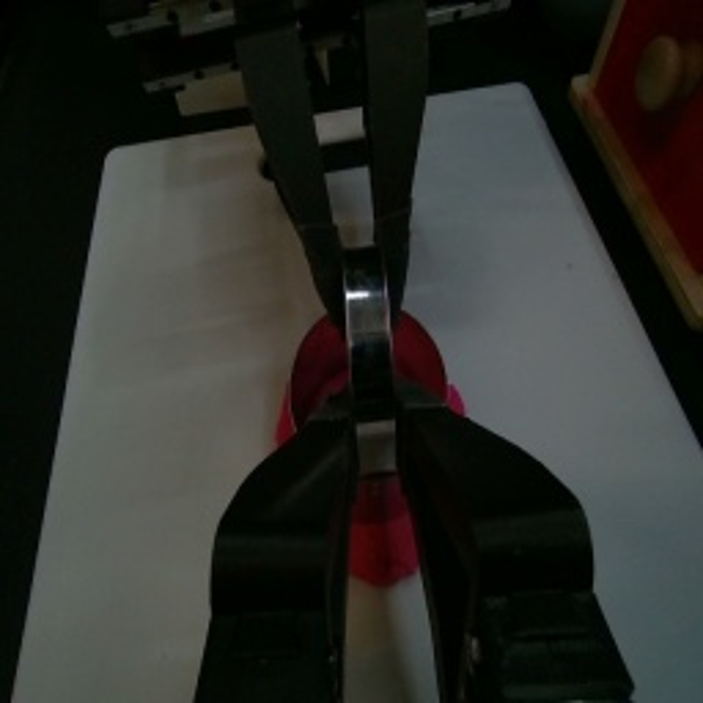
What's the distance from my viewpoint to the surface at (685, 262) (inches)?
8.4 inches
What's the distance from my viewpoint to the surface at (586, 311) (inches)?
8.6 inches
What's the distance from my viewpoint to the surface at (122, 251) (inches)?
9.6 inches
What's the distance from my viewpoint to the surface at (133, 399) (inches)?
8.1 inches
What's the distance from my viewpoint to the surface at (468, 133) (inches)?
11.0 inches
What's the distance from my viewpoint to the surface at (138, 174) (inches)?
10.7 inches
